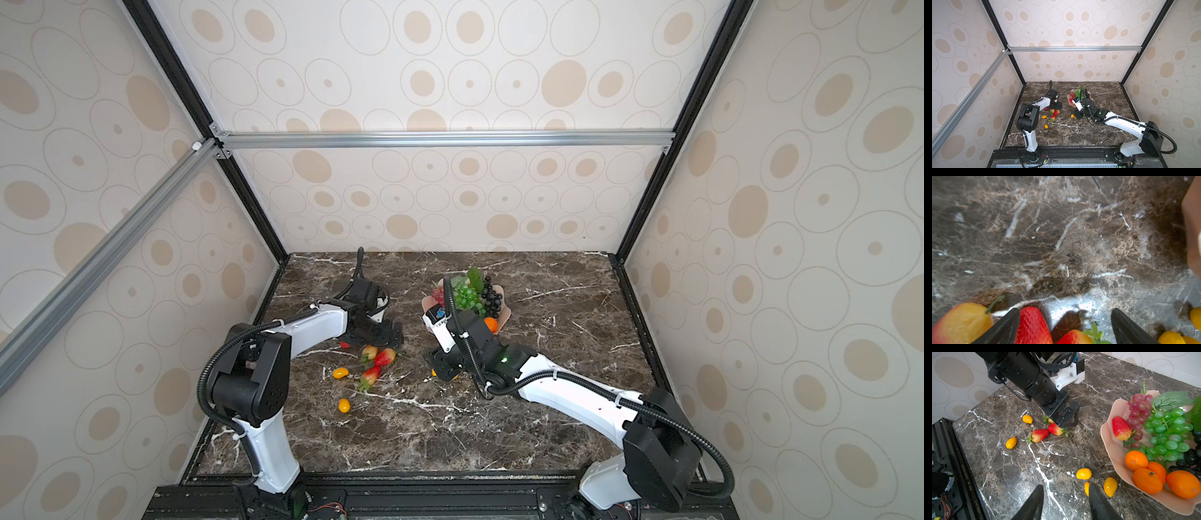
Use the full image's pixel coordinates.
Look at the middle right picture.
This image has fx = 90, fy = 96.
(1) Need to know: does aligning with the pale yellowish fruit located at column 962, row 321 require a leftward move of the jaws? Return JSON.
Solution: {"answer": true}
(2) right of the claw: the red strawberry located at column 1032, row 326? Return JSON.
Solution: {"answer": false}
